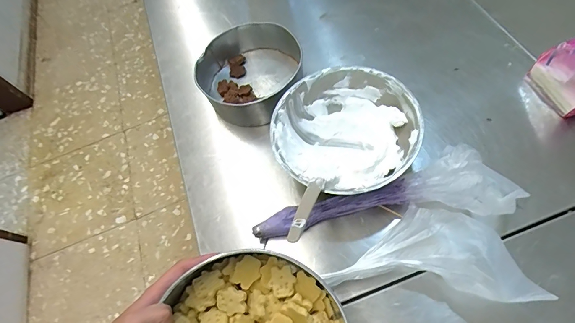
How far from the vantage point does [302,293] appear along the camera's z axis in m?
0.366

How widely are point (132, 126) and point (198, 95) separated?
1.085m

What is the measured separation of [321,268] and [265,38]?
1.549 feet

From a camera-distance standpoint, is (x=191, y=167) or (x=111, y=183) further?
(x=111, y=183)

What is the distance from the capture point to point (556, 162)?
525 mm

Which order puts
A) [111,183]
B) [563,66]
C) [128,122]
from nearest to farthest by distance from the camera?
1. [563,66]
2. [111,183]
3. [128,122]

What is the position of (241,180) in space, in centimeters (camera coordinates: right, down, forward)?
(-8.2, 3.4, 59.7)

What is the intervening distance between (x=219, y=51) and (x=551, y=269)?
2.210 ft

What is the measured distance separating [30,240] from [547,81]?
1.805 metres

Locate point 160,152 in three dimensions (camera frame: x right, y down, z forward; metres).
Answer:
(-0.582, -0.041, 1.535)

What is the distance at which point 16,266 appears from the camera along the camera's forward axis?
1.280 metres

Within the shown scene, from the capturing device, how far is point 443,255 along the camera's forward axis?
1.449 ft

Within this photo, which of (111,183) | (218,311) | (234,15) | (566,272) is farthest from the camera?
(111,183)

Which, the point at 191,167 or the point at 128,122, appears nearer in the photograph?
the point at 191,167

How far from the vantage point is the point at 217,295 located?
0.362 metres

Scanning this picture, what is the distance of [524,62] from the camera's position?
604 millimetres

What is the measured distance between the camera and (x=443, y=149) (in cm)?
54.9

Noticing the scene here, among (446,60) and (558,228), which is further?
(446,60)

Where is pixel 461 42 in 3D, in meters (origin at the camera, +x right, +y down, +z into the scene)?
(0.341, -0.233, 0.653)

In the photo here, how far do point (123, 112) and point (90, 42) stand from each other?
1.947 feet

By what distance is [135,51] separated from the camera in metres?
1.883

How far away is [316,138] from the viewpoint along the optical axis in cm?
60.5

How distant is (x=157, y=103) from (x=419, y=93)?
1.402 m
